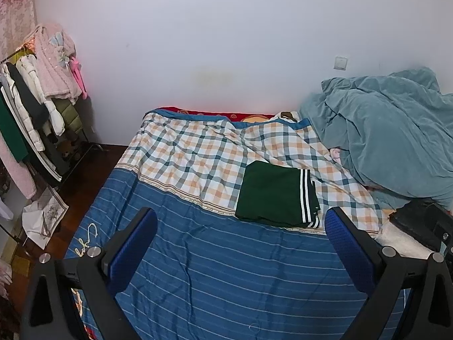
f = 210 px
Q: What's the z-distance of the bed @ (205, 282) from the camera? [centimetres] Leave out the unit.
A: 56.6
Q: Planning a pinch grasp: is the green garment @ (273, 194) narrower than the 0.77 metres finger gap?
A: yes
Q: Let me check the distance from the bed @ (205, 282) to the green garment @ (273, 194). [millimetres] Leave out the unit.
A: 414
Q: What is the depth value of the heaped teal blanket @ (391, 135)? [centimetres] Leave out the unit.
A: 68.2
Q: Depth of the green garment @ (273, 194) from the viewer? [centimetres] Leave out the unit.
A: 77.0
